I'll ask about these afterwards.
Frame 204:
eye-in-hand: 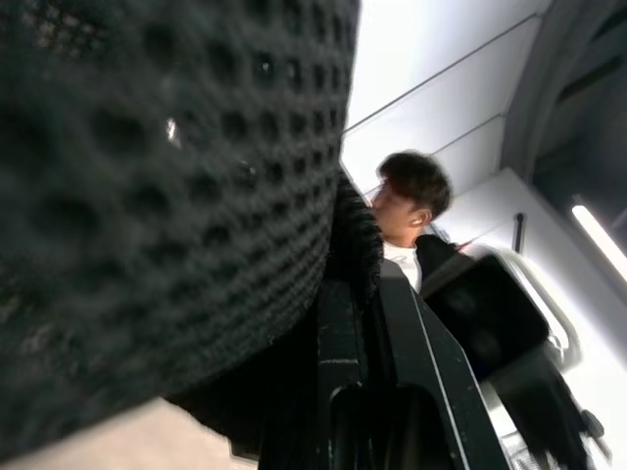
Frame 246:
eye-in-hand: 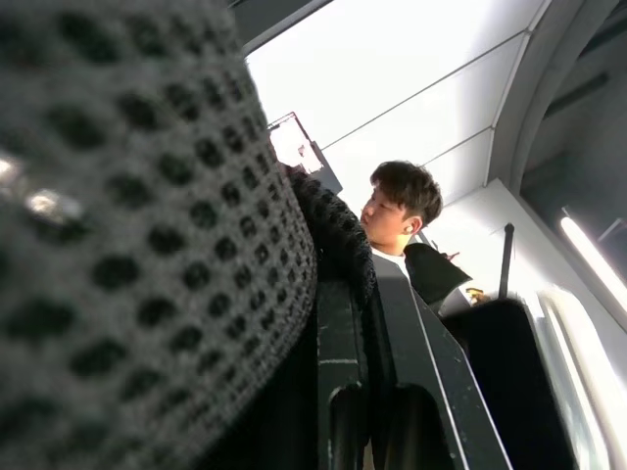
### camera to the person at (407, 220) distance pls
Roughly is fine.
about 38 inches

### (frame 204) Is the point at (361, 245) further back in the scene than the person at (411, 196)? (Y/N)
N

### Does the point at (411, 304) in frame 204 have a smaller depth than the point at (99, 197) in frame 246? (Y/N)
N

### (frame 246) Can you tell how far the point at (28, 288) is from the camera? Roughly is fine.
about 2 inches

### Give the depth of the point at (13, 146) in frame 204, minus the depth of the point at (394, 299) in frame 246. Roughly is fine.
-1 inch

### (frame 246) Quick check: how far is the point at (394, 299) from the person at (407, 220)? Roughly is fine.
about 36 inches

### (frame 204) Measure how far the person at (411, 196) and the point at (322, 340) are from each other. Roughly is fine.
about 35 inches

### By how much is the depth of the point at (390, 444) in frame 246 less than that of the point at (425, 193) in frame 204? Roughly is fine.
34 inches

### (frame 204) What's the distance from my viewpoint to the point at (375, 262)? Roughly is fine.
about 3 inches

